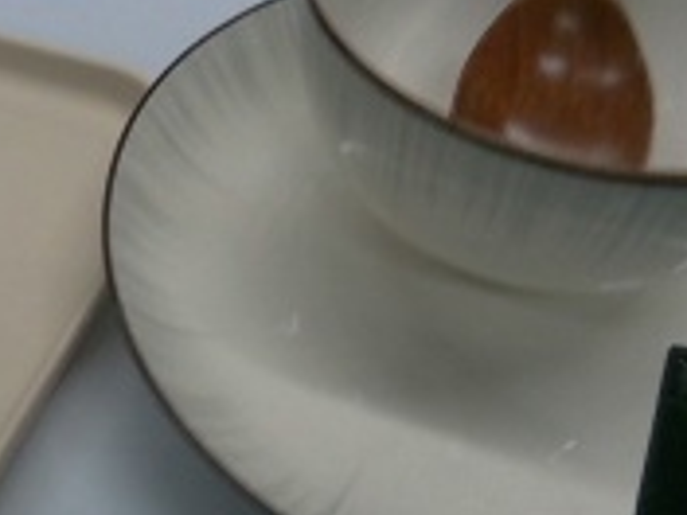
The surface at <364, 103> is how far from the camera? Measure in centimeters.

The surface at <364, 103> sits about 16.0cm away.

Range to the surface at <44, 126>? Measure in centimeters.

Roughly 24.2cm from the viewpoint.

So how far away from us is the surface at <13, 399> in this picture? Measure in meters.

It's 0.187m away.

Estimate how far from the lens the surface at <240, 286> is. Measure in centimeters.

Depth: 20.8cm.

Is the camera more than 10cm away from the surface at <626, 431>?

Yes

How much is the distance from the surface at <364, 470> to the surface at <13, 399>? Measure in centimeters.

Around 8.2cm, point to point.

